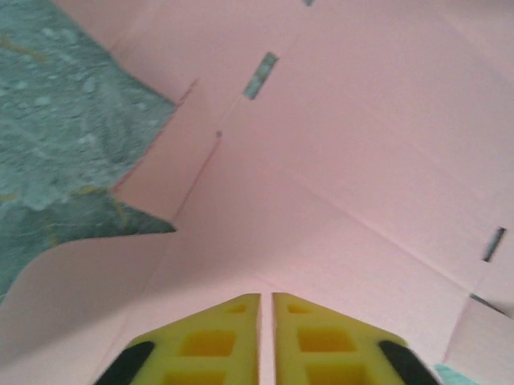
- What's the offset between my fingertips and the pink card at 345,144, per axis of my own frame?
- right 35 mm, up 32 mm and forward 64 mm
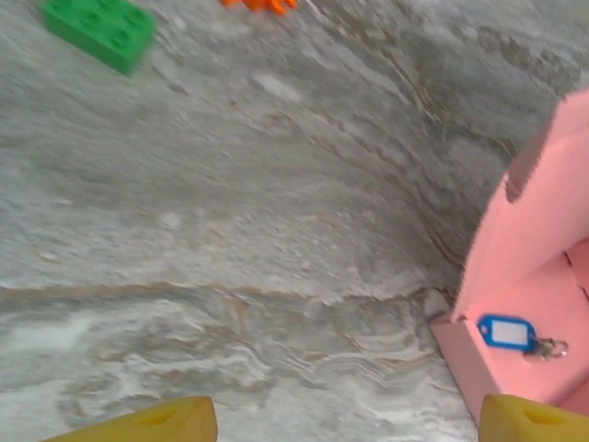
- What's the offset between my fingertips and the green brick at 98,19, per axis of my own frame?
- left 134 mm, up 78 mm and forward 203 mm
